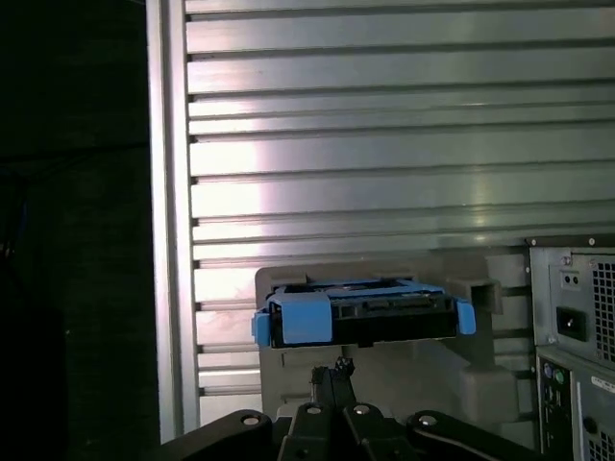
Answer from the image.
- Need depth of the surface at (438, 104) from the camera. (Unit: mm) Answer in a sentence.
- From the lens, the surface at (438, 104) is about 363 mm away.
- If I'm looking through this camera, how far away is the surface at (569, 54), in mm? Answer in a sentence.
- The distance from the camera to the surface at (569, 54) is 365 mm.
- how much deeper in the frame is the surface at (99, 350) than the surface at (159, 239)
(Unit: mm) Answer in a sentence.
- Depth-wise, the surface at (99, 350) exceeds the surface at (159, 239) by 783 mm.
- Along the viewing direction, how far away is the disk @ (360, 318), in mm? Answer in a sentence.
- The disk @ (360, 318) has a depth from the camera of 204 mm.
